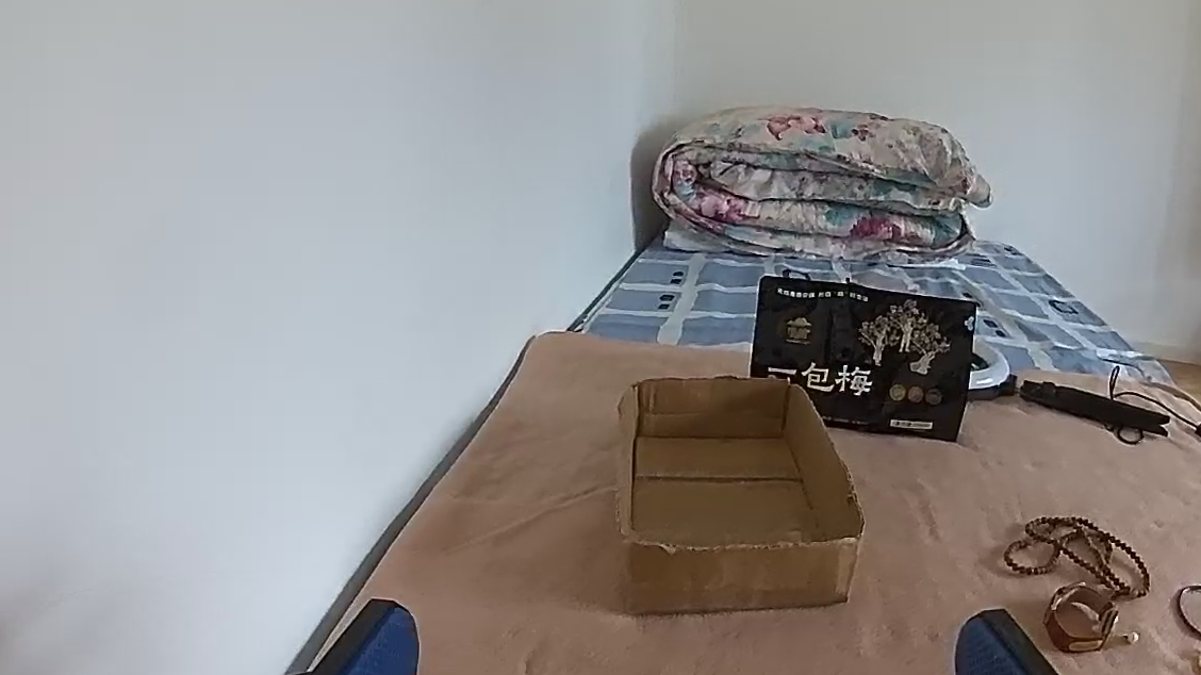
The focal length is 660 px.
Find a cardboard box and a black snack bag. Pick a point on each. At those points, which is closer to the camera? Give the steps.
Cardboard box: at (739, 508), depth: about 55.5 cm
Black snack bag: at (881, 360), depth: about 66.8 cm
Compare the depths: 55.5 < 66.8
Answer: cardboard box
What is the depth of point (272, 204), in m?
0.34
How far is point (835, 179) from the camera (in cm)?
131.8
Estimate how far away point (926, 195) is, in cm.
129.6
